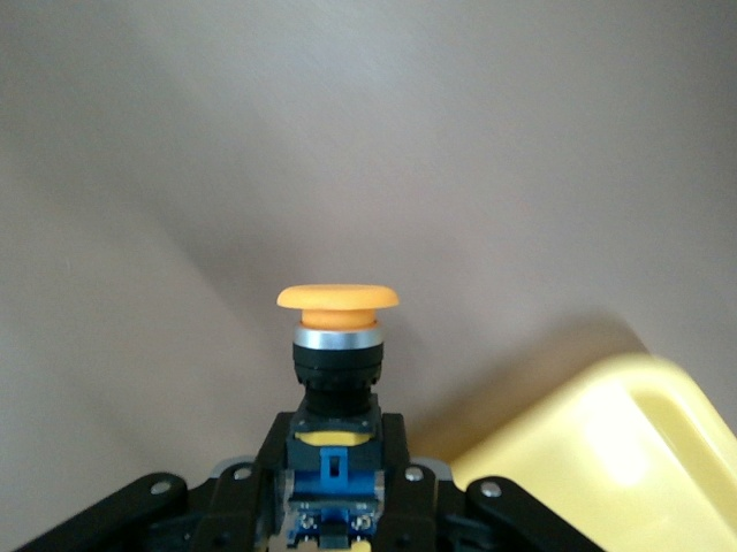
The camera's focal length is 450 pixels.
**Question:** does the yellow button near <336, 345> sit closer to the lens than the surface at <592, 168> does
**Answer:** yes

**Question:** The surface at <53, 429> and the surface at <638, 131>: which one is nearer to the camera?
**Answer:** the surface at <638, 131>

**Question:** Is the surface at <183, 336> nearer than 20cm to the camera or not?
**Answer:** no

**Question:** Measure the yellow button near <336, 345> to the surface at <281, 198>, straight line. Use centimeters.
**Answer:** around 12.6cm

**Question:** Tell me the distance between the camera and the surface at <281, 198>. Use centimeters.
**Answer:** around 23.1cm

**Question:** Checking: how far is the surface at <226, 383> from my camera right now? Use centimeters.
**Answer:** around 25.5cm

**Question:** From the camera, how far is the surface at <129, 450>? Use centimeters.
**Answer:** around 26.6cm

